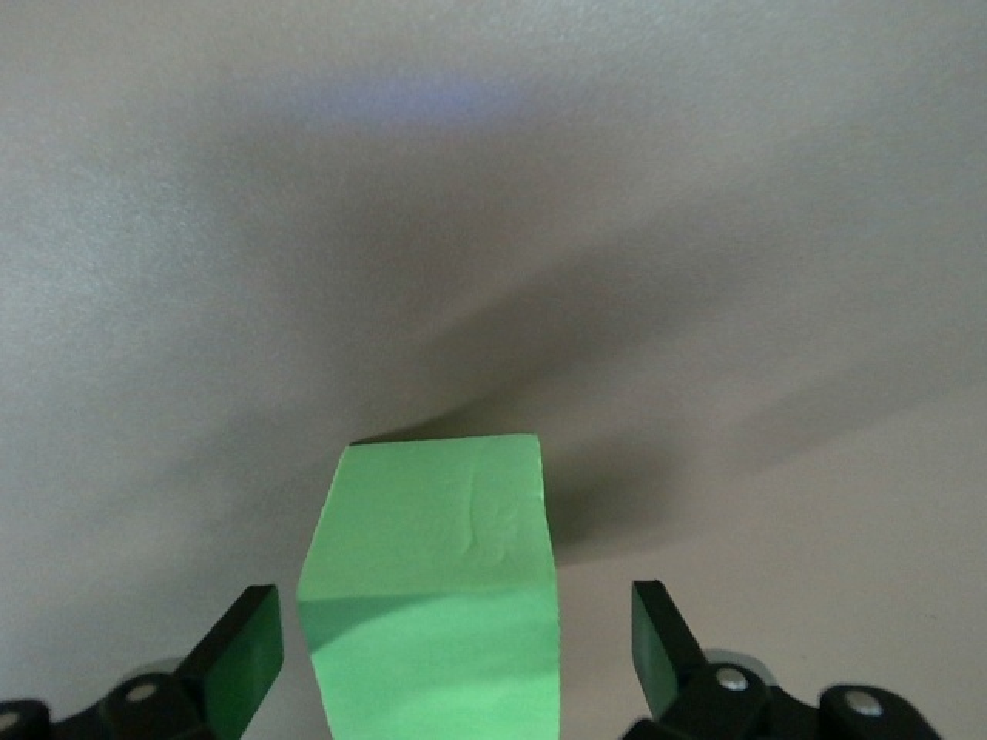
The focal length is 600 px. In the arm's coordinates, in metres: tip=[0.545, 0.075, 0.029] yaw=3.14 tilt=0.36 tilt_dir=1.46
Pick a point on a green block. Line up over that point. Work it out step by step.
Green block: pixel (429, 600)
Going straight down, the gripper lands at: (458, 589)
Gap right in the image ≈ -0.002 m
Gap up in the image ≈ 0.028 m
Image right, in the arm's axes = (cos(yaw), sin(yaw)) = (cos(3.14), sin(3.14)) = (-1.000, 0.002)
Image up, in the arm's axes = (-sin(yaw), cos(yaw)) = (-0.002, -1.000)
Move = gap right · image right + gap up · image up = -0.002 · (-1.000, 0.002) + 0.028 · (-0.002, -1.000) = (0.002, -0.028) m
Target = tip + move = (0.545, 0.075) + (0.002, -0.028) = (0.547, 0.047) m
Distance to move = √(0.002² + (-0.028)²) = 0.028 m
Lined up to begin with (within 0.02 m)? 0.028 ≥ 0.02, so no
